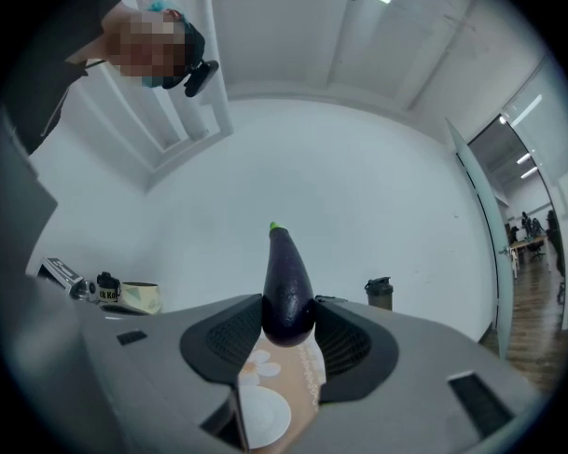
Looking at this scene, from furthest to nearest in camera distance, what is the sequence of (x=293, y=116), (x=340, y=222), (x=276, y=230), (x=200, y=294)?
(x=293, y=116)
(x=340, y=222)
(x=200, y=294)
(x=276, y=230)

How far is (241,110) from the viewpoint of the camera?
0.95 m

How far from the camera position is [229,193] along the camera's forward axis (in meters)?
0.69

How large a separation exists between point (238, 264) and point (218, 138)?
0.84 m

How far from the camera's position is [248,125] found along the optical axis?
877 millimetres

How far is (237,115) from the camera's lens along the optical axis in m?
0.93

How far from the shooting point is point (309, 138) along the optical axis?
85.0 cm

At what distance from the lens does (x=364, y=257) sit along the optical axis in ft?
1.99

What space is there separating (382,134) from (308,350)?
156.9cm

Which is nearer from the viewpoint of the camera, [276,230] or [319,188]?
[276,230]

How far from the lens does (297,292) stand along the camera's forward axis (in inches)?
4.18

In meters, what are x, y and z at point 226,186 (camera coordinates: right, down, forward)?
(-0.303, -0.210, 0.697)

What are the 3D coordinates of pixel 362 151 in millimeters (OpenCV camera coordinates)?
(546, -534, 843)

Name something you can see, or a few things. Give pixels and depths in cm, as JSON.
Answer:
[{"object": "eggplant", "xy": [288, 287], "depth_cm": 10.8}]

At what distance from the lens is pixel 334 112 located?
1.00 m

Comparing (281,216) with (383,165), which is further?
(383,165)

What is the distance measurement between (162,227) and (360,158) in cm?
125.3

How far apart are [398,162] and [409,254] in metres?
0.71
